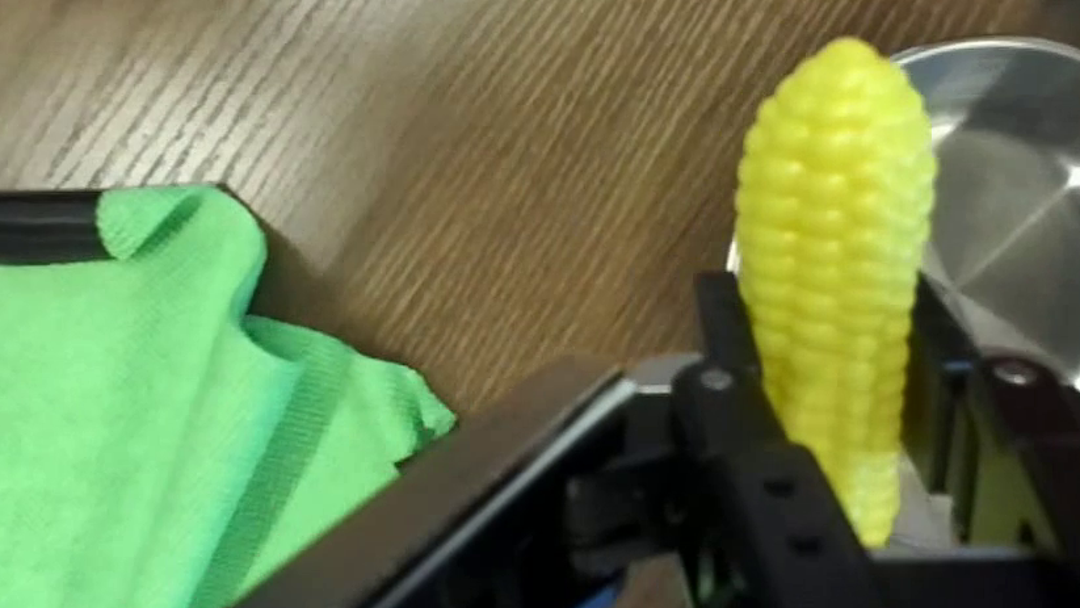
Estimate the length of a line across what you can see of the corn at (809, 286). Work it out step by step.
Physical span ≈ 2.8 cm
Opposite edges: (739, 278), (912, 298)
Span in pixels = √((912 − 739)² + (298 − 278)²) = 174 px
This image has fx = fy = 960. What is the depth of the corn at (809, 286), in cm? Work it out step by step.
Depth = focal length × physical span ÷ span in pixels = 960 × 2.8 ÷ 174 = 15.4 cm
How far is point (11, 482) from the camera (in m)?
0.25
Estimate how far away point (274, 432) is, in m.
0.26
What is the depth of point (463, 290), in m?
0.27
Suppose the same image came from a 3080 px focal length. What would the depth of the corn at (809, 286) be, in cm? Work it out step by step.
Depth = focal length × physical span ÷ span in pixels = 3080 × 2.8 ÷ 174 = 49.6 cm
